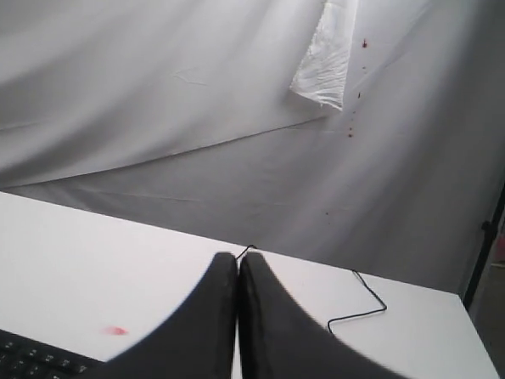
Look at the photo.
Which way is the keyboard at x=11, y=370 from the fingertips, left or right, and how far?
Answer: Lining my fingers up with the keyboard at x=11, y=370 takes a sideways move of 21.2 cm to the left.
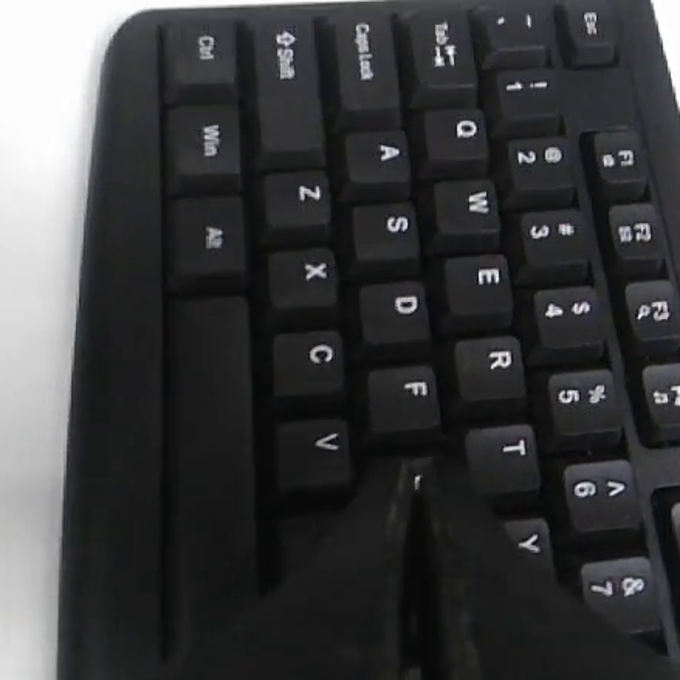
Which way is the key at x=202, y=135 from the fingertips, left or right, and how far?
Answer: Lining my fingers up with the key at x=202, y=135 takes a sideways move of 4.8 cm to the left.
